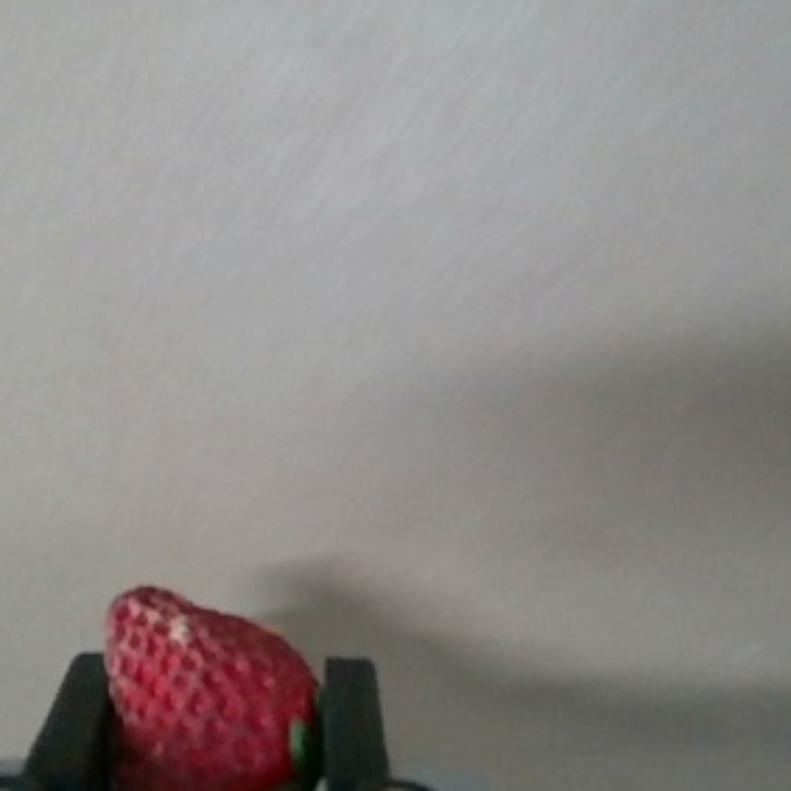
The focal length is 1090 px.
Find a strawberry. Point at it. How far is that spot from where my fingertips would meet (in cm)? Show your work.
Where the fingertips would meet: pixel (229, 722), depth ≈ 16.4 cm
Strawberry: pixel (216, 700), depth ≈ 13.6 cm
Forward = object depth - fingertip depth = 13.6 - 16.4 = -2.8 cm
Right of the fingertips ≈ 0.0 cm
Down from the fingertips ≈ -1.3 cm
Total distance = sqrt(forward^2 + right^2 + down^2) = sqrt((-2.8)^2 + 0.0^2 + (-1.3)^2) = 3.1 cm
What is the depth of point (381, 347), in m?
0.178
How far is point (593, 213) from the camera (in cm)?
16.5
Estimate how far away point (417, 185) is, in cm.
17.4
